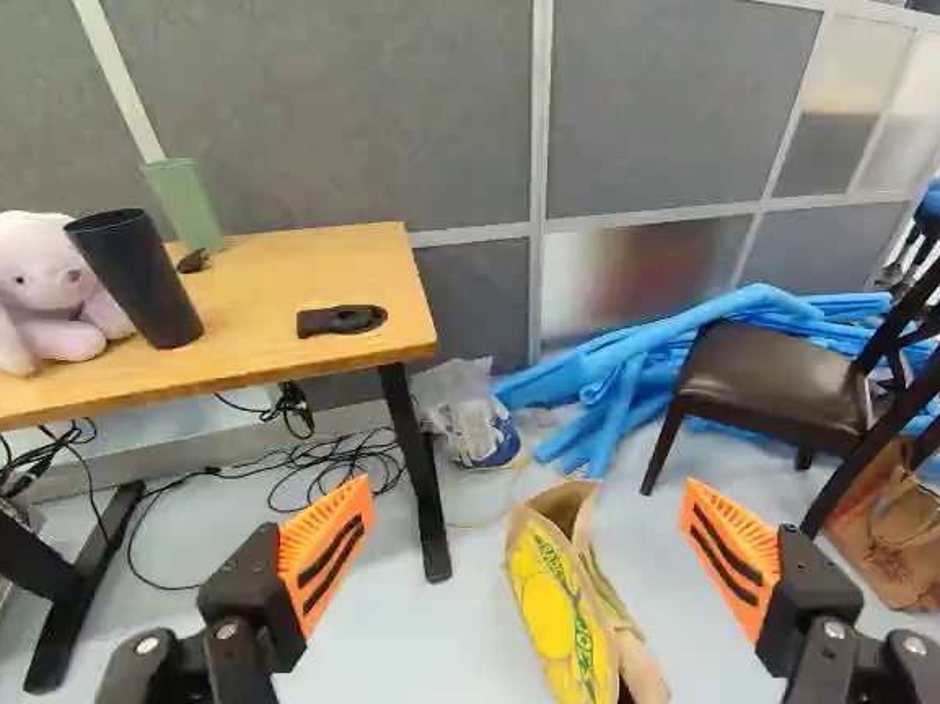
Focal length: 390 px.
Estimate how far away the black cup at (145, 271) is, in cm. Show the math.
Physical size ~ 8.0 cm
Edge pixels: (112, 295), (166, 256)
Size in pixels = sqrt((166 - 112)**2 + (295 - 256)**2) = 67 px
Distance = focal length * physical size / size in pixels = 390 * 8.0 / 67 = 46.6 cm
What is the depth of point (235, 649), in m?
0.10
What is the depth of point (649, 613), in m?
0.96
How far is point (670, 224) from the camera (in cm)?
129.1
